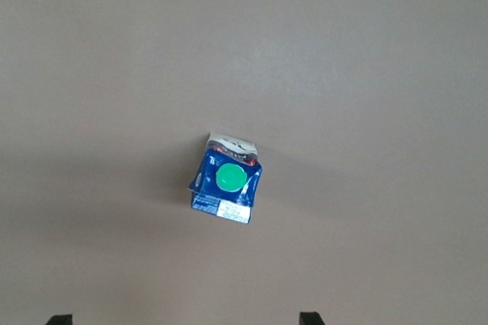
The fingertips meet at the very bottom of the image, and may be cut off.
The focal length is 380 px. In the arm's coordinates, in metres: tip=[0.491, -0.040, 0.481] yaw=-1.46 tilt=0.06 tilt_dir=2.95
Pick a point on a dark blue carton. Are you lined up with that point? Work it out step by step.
Dark blue carton: at (223, 186)
Spot straight below the gripper: (204, 188)
Gap right in the image ≈ 0.023 m
Gap up in the image ≈ 0.004 m
Image right, in the arm's axes = (cos(yaw), sin(yaw)) = (cos(-1.46), sin(-1.46)) = (0.111, -0.994)
Image up, in the arm's axes = (-sin(yaw), cos(yaw)) = (0.994, 0.111)
Move = gap right × image right + gap up × image up = 0.023 × (0.111, -0.994) + 0.004 × (0.994, 0.111) = (0.007, -0.022) m
Goal = tip + move = (0.491, -0.040) + (0.007, -0.022) = (0.498, -0.062) m
Length of the move = √(0.007² + (-0.022)²) = 0.023 m
Lined up (within 0.02 m)? 0.023 ≥ 0.02, so no
